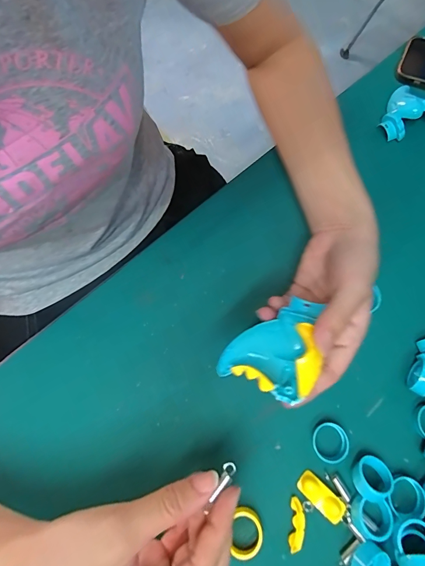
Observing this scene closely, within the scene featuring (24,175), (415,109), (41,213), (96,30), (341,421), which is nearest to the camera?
(96,30)

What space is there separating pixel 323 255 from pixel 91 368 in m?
0.208

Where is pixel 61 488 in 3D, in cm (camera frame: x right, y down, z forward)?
(-10.1, 13.6, 26.5)

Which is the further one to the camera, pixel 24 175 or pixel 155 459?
pixel 155 459

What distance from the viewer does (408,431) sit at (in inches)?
10.57

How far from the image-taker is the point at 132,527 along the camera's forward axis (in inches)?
7.97

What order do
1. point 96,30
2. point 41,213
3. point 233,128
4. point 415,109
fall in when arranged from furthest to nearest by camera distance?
1. point 233,128
2. point 415,109
3. point 41,213
4. point 96,30

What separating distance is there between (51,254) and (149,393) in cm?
16.3

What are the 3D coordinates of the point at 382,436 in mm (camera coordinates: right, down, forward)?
(126, 112, 267)

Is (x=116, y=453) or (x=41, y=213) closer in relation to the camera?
(x=41, y=213)

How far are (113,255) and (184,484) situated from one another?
0.237m

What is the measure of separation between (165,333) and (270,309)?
0.103 metres

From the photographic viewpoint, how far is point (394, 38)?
4.570 ft

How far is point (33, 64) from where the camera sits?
0.572 feet

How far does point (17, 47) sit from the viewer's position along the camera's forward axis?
165 mm

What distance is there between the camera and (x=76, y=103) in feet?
0.655

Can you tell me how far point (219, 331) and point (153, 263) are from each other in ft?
0.290

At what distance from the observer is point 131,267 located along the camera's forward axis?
1.072ft

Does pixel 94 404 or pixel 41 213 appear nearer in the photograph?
pixel 41 213

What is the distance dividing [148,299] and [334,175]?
0.194 metres

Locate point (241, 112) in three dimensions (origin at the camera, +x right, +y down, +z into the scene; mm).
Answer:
(111, -667, 1285)

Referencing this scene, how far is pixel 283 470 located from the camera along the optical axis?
0.272m

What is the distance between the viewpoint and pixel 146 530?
0.202 meters
